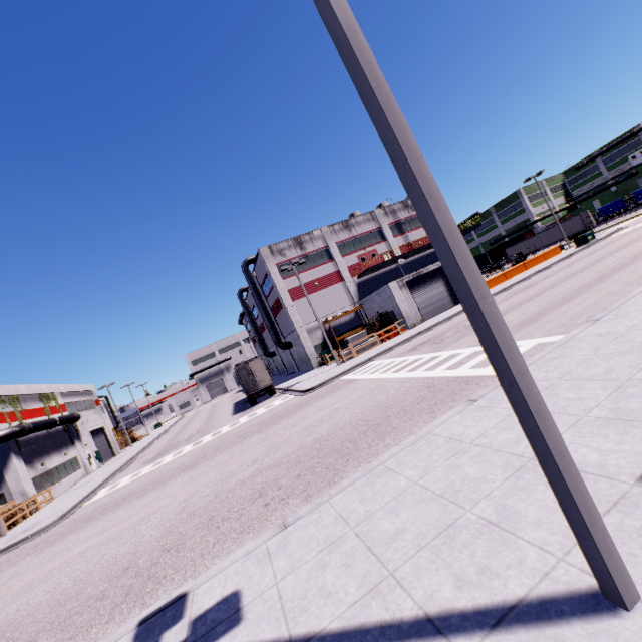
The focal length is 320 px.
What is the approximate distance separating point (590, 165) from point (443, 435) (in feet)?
322

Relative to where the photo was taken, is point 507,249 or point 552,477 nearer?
point 552,477

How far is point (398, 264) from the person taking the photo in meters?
41.2

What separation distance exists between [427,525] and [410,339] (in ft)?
70.8

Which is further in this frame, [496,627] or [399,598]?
[399,598]

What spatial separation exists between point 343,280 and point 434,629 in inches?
1435

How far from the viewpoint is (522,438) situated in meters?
5.30

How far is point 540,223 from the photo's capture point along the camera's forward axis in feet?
245

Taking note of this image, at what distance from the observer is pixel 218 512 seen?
8.88m

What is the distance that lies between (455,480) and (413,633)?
7.74ft

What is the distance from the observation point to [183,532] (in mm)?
8625

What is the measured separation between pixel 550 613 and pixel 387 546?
6.54ft

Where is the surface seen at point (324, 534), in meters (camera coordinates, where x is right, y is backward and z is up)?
(0.06, -5.21, -3.46)

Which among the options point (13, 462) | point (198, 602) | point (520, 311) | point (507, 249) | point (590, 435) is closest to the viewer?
point (590, 435)

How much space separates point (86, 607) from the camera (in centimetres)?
699

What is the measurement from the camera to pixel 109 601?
679cm

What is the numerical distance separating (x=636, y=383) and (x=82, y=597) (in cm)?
1235

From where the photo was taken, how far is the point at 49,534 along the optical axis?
627 inches

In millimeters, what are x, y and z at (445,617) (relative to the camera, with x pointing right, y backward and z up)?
(1188, -3055, -2821)

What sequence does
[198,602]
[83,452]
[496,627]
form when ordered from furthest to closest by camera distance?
[83,452] → [198,602] → [496,627]

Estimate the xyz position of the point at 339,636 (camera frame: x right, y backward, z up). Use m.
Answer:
(0.19, -3.36, -3.30)

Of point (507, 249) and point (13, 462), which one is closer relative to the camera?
point (13, 462)

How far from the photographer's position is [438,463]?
18.7 ft
